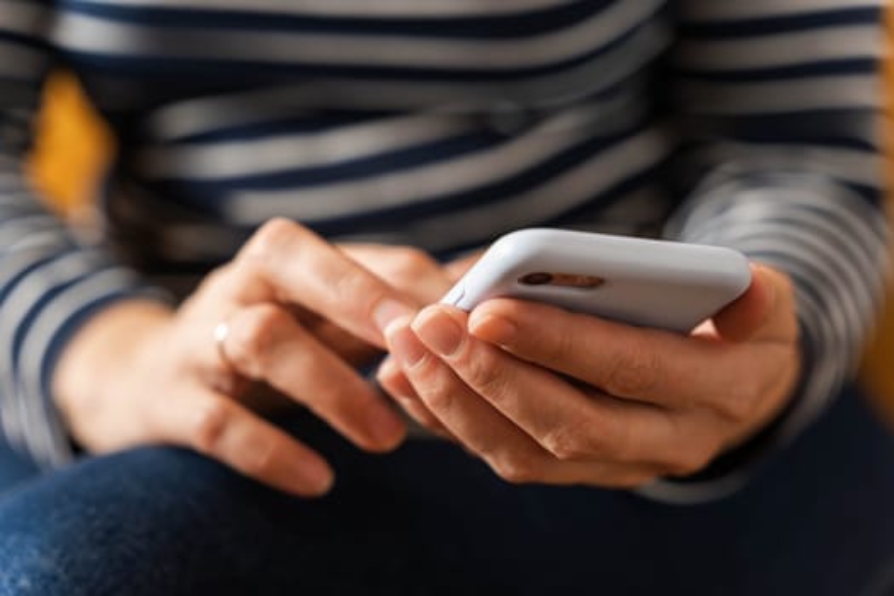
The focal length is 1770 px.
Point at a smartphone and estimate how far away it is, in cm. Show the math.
Position in the image: (608, 276)
Endpoints: (469, 269), (748, 283)
Size in the image = √((748 - 469)² + (283 - 269)²) = 279 px
Actual size ≈ 9.5 cm
Depth = focal length · actual size / size in the image = 1770 · 9.5 / 279 = 60.3 cm
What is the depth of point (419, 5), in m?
0.810
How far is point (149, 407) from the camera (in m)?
0.762
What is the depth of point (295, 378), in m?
0.710
